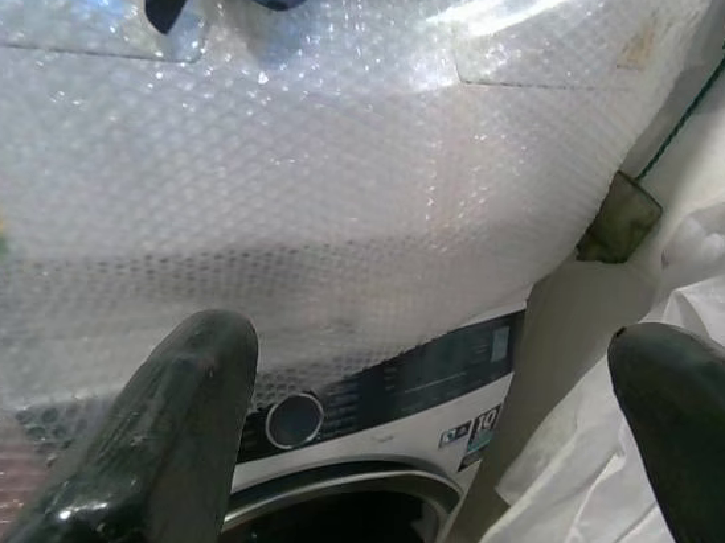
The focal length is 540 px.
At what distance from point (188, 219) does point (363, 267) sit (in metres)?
0.116

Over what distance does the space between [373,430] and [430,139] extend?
0.921ft

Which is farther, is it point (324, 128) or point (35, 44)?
point (324, 128)

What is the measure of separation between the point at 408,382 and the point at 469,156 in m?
0.226

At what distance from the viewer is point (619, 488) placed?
470 mm

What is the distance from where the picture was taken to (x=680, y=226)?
1.662ft

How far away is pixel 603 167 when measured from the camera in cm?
40.3

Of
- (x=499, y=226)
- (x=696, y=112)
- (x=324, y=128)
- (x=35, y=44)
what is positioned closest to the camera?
(x=35, y=44)

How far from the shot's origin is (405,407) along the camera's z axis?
49.6 cm

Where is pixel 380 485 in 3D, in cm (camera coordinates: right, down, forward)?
(1.8, 21.2, 52.6)

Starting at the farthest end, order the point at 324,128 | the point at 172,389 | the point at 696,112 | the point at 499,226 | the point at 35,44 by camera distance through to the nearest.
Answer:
1. the point at 696,112
2. the point at 499,226
3. the point at 324,128
4. the point at 35,44
5. the point at 172,389

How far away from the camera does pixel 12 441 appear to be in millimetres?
272

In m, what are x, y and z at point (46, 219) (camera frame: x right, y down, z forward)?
(-0.145, -0.024, 0.253)

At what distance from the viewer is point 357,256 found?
13.49 inches

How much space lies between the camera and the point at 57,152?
0.782ft

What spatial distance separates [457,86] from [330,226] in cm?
10.9

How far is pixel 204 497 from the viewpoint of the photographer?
0.073 metres

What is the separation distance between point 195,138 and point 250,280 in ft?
0.310

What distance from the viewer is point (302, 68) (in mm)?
266

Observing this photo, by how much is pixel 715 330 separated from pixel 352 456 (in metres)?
0.320

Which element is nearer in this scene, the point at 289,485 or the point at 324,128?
the point at 324,128

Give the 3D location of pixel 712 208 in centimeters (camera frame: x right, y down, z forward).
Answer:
(32.0, -5.8, 47.4)

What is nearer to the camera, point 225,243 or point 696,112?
point 225,243
